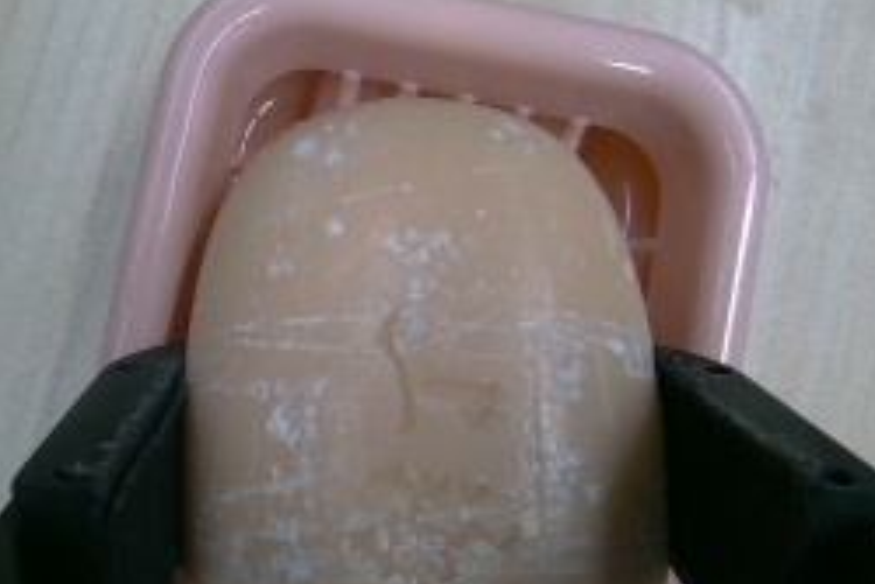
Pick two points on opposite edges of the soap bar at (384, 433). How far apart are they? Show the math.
Real span ≈ 5.1 cm
Opposite edges: (187, 433), (656, 433)
Span in the image = 656 − 187 = 469 px
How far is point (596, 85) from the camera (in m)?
0.11
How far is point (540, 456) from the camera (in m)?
0.07
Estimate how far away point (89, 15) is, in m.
0.13
